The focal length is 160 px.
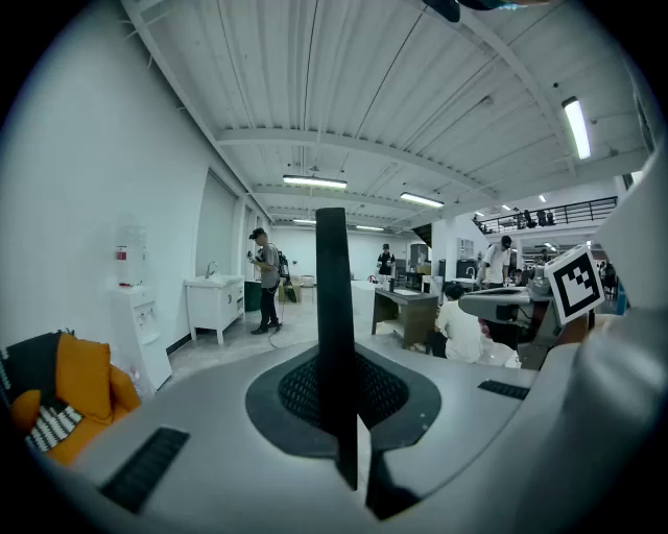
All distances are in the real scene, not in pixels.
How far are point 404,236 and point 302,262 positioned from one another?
410.9cm

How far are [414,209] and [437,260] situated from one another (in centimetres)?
209.1

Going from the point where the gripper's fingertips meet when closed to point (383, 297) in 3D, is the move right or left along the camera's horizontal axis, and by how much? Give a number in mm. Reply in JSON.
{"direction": "right", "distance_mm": 754}

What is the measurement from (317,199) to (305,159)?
1997mm

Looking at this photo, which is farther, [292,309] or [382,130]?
[292,309]

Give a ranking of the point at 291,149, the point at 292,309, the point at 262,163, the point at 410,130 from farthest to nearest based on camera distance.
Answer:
the point at 292,309, the point at 262,163, the point at 291,149, the point at 410,130

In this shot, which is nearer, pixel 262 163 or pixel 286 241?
pixel 262 163

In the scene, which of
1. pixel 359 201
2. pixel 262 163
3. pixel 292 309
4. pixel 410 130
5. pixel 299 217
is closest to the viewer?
pixel 410 130

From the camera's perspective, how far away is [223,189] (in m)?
2.627

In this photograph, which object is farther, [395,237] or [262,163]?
[395,237]

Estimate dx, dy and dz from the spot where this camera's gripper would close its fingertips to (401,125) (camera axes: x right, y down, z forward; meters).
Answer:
(0.871, -1.869, 1.493)

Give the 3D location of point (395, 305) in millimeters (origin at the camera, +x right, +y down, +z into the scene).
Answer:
(981, 701, 2431)

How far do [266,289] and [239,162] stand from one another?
245.2 cm

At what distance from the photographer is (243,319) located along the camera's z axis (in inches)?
101.39

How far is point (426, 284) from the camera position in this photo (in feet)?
15.436

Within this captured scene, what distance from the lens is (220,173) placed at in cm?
220.8

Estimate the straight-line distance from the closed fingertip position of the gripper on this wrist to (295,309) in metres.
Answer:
3.668

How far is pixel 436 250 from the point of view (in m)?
5.093

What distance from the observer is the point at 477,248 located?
5.164 meters

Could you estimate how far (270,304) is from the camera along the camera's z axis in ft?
7.365

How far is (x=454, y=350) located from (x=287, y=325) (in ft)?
7.899

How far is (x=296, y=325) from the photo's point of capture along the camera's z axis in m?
2.586

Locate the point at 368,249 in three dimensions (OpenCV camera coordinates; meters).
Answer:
(1.224, -0.452, 5.578)

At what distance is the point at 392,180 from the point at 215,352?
4.300 m

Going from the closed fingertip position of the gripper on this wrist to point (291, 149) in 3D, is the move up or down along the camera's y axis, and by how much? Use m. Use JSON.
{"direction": "up", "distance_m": 1.932}

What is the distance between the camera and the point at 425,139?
176.2 centimetres

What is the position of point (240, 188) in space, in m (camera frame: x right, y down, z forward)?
(-2.146, -1.689, 3.080)
